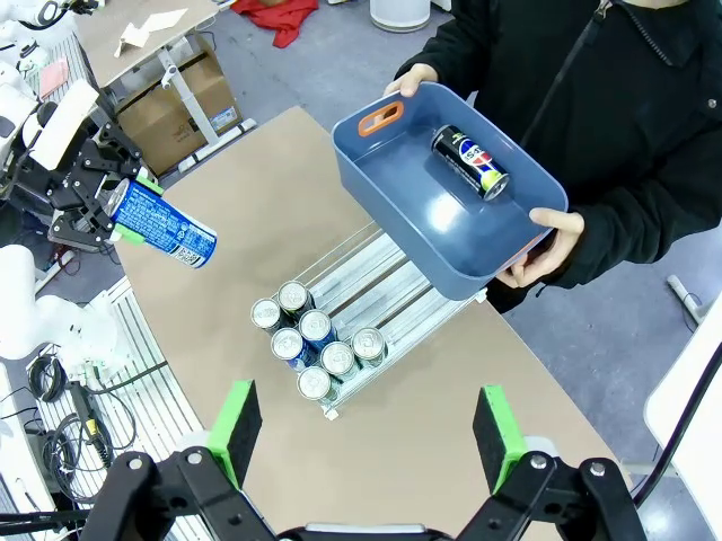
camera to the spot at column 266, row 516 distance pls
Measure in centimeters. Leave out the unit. 66.7
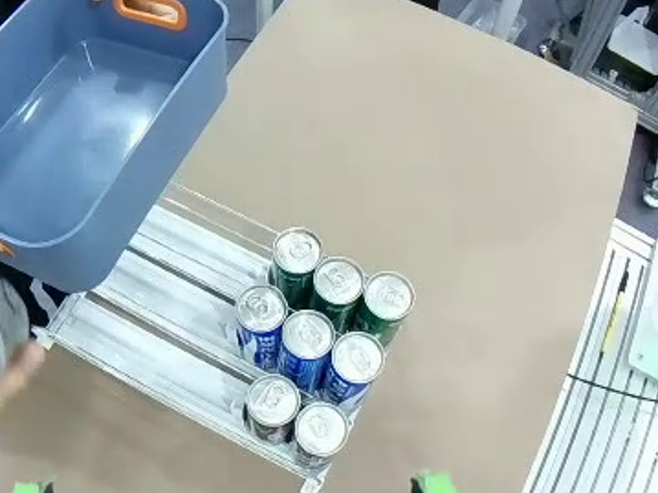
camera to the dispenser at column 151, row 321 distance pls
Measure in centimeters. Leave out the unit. 76.2
